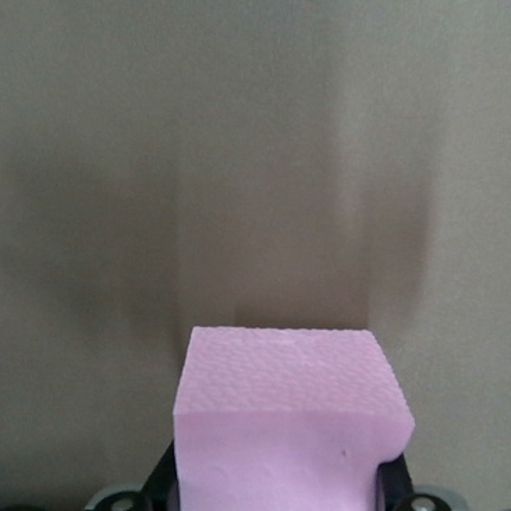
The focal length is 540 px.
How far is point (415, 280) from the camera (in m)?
0.185
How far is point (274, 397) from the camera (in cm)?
13.0
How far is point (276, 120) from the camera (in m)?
0.172
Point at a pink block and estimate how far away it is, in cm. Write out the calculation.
Position in the image: (290, 415)
Endpoints: (177, 464), (376, 466)
Size in the image = √((376 − 177)² + (466 − 464)²) = 199 px
Real size ≈ 4.8 cm
Depth = focal length × real size ÷ size in the image = 540 × 4.8 ÷ 199 = 13.0 cm
